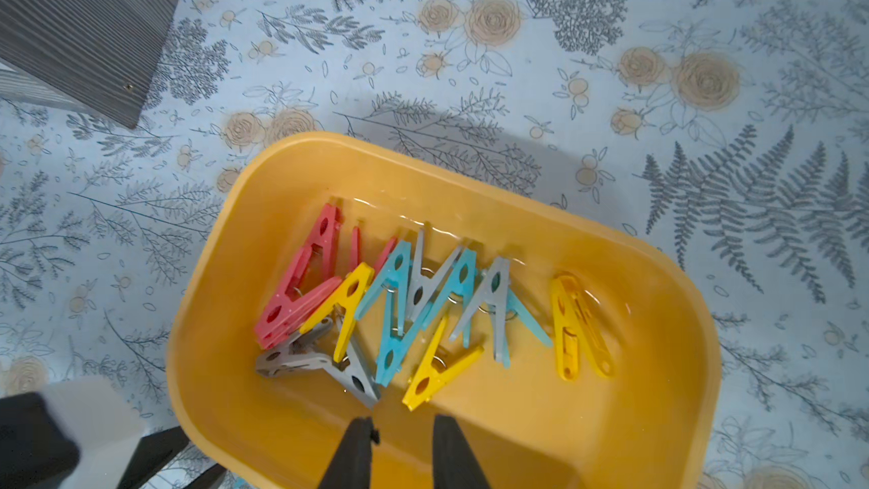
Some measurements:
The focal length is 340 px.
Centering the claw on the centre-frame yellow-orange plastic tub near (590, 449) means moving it 11.0 cm right and 10.2 cm down.
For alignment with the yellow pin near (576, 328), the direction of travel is right.
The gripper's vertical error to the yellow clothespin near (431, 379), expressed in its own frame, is 7.4 cm down.
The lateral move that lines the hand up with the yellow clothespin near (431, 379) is 1.7 cm right.
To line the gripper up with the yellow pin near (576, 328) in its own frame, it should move 10.0 cm right and 4.2 cm down.
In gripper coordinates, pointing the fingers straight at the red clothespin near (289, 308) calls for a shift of 7.1 cm left and 4.3 cm down.
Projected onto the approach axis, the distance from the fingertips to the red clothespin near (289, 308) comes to 11.1 cm.
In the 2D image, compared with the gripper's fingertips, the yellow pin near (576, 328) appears higher.
